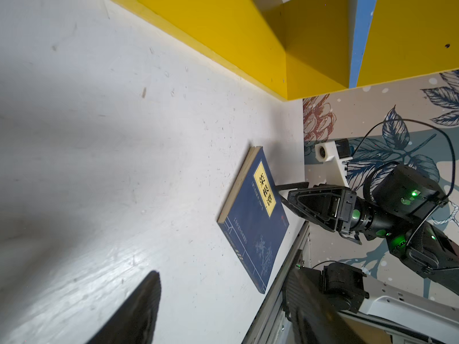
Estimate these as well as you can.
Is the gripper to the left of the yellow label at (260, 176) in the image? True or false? True
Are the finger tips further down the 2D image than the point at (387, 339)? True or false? False
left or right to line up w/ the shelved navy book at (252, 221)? Right
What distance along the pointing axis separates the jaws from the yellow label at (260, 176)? 196 mm
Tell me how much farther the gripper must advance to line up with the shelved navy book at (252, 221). 150 mm
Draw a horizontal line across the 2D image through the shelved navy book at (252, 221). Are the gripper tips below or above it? Below
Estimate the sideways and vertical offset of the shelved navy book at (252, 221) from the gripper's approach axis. Right: 43 mm, down: 98 mm
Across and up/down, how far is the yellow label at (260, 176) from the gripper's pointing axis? Right: 59 mm, down: 55 mm
